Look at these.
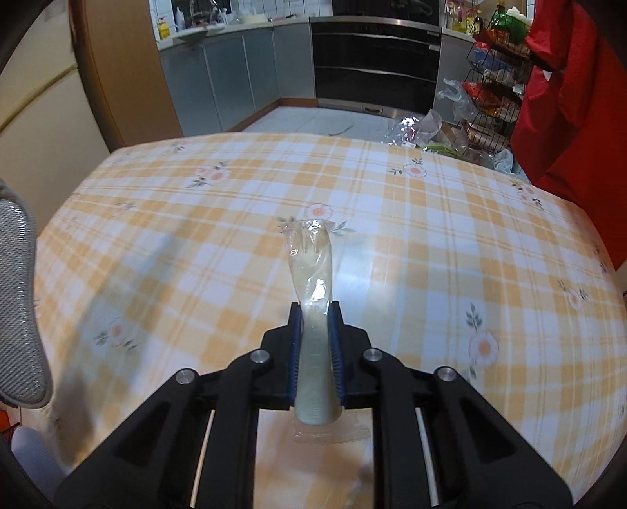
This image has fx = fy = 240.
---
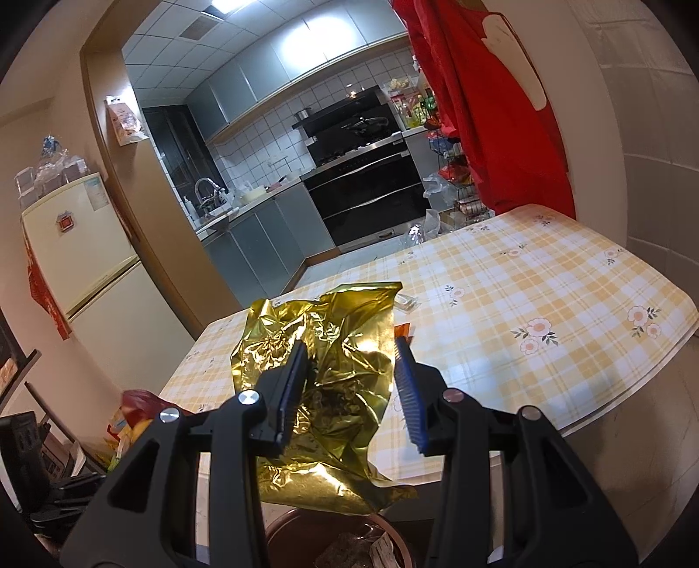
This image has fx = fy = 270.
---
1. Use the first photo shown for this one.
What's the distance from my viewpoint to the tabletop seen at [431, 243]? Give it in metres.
0.210 m
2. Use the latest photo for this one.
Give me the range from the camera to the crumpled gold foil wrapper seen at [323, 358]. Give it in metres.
0.119 m
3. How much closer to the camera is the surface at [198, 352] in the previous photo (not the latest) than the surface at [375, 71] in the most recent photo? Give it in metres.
1.844 m
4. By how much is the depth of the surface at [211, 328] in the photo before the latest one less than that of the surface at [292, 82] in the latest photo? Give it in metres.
1.746 m
